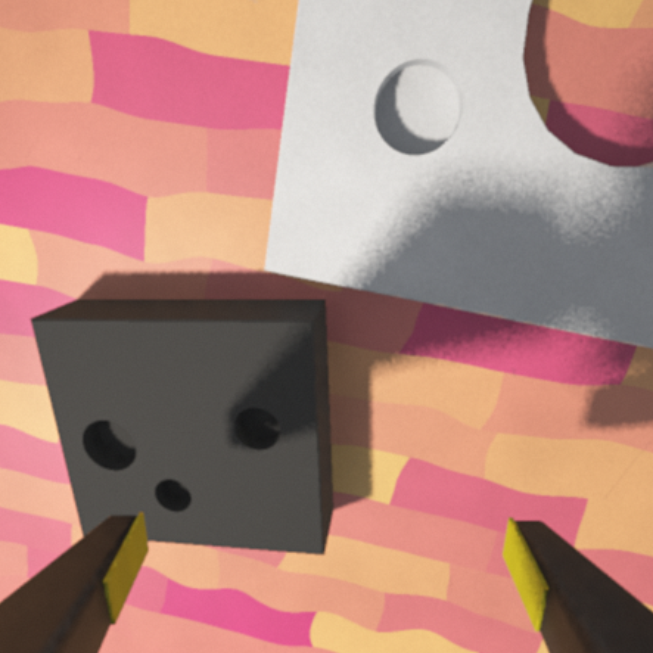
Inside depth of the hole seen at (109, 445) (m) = 0.007
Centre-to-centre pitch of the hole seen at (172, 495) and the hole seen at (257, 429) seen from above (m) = 0.032
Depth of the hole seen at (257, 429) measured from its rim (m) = 0.006
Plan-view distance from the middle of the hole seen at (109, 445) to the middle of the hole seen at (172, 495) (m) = 0.021
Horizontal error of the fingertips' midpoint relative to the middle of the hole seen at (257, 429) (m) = 0.022
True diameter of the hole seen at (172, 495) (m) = 0.010
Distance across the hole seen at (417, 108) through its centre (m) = 0.018
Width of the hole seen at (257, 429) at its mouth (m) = 0.012
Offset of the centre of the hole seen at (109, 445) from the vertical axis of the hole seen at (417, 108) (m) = 0.107
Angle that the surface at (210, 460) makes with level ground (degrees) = 0
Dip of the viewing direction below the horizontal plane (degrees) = 71
